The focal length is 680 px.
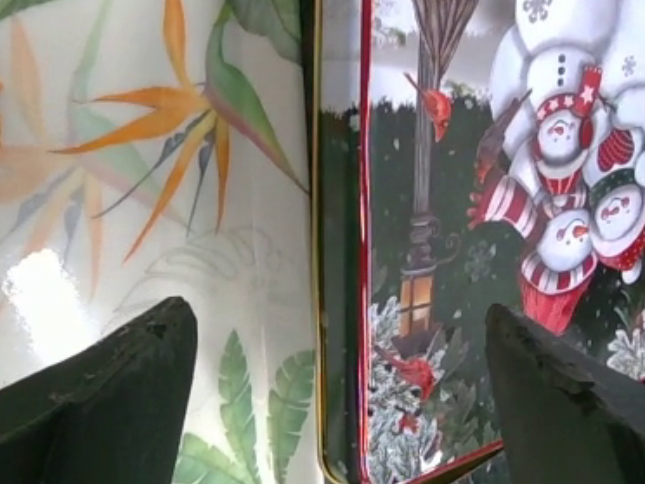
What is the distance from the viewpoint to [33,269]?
0.589 ft

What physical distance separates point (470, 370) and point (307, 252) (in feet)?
0.203

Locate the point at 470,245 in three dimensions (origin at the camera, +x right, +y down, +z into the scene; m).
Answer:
(0.042, 0.001, 0.191)

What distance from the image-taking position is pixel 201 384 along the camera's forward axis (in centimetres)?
22.2

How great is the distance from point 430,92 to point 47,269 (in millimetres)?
111

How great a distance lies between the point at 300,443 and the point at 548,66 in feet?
0.497

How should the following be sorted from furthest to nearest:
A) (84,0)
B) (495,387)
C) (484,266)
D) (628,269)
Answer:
(628,269), (484,266), (84,0), (495,387)

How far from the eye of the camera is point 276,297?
22.4 cm

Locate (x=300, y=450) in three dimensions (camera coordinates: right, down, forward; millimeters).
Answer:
(-8, 74, 244)

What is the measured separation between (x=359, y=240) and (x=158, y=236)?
0.210 ft

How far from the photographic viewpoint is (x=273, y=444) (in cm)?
24.7

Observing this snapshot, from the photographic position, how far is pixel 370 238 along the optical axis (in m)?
0.170

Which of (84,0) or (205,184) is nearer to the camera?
(84,0)

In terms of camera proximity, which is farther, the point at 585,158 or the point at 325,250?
the point at 585,158

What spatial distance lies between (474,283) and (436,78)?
0.199ft

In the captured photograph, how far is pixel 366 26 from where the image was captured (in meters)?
0.158

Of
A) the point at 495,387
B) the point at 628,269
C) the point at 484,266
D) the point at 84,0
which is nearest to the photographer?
the point at 495,387

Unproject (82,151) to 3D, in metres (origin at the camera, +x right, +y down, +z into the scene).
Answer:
(-0.063, -0.024, 0.179)

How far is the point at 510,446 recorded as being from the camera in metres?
0.128

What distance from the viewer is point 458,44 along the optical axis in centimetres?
17.5

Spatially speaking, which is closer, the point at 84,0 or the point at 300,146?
the point at 84,0

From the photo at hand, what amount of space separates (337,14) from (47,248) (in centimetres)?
9.6

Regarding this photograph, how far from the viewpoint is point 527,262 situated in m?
0.208
